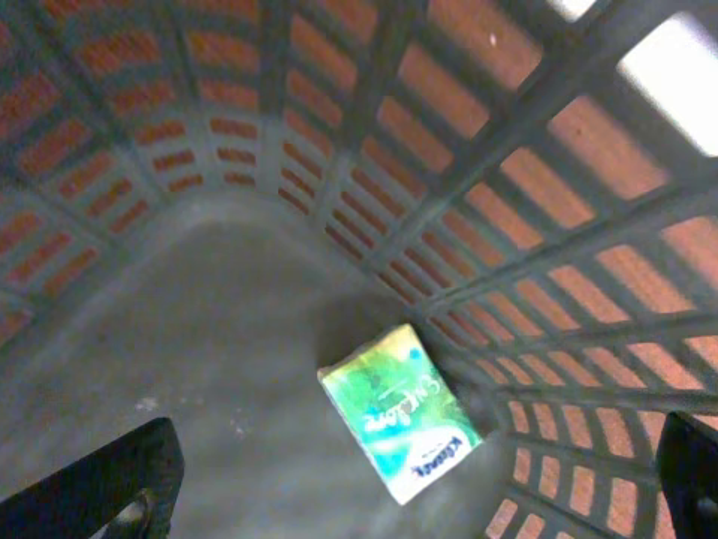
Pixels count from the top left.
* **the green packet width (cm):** 5
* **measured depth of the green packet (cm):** 24
